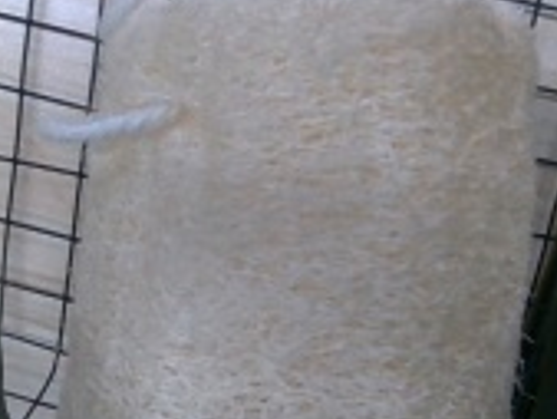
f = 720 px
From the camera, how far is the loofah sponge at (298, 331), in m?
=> around 0.081 m
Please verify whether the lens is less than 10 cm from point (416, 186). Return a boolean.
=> true
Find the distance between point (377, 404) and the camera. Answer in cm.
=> around 8.1 cm
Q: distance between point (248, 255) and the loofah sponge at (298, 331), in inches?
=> around 0.4 in
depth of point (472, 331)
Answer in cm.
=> around 8.6 cm
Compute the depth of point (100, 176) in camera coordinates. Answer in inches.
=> around 3.5 in
